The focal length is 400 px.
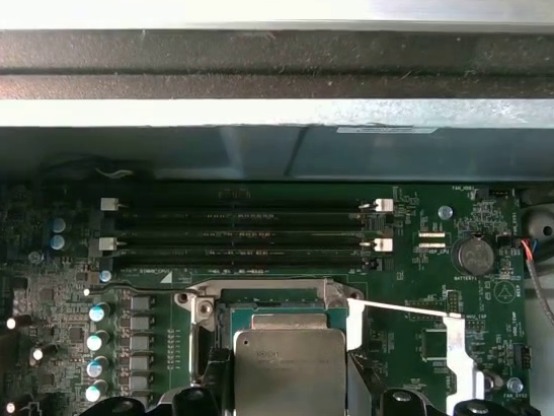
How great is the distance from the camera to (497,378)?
21.0 cm

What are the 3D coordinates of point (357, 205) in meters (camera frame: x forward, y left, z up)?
(0.222, -0.044, 0.001)

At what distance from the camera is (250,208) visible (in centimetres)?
22.1

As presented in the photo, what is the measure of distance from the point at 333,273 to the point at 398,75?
0.157 meters

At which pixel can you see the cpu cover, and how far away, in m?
(460, 356), 0.171 m

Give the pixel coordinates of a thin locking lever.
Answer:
(404, 308)

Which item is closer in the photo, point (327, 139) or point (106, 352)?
point (327, 139)

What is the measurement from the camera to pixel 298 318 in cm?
15.2

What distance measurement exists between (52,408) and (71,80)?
205 millimetres

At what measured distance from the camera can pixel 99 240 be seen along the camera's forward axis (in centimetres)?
21.7

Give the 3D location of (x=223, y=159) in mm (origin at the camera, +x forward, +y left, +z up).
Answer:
(188, 25, 23)

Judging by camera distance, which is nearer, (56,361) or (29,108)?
(29,108)

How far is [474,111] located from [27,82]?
0.085 m

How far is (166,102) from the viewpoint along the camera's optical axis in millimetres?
74

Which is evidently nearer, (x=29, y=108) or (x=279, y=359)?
(x=29, y=108)

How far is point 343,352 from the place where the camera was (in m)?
0.147

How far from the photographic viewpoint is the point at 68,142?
6.00 inches

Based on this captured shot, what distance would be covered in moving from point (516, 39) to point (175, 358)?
205 millimetres

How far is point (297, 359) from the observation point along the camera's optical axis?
5.73 inches
